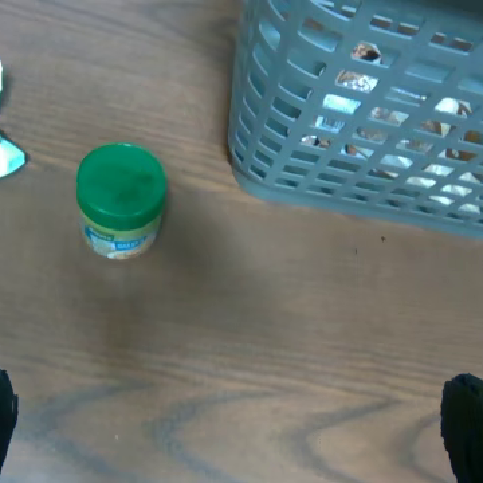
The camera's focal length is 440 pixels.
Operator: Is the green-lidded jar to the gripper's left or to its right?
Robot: Left
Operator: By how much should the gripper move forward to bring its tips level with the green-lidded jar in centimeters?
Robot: 24.6 cm
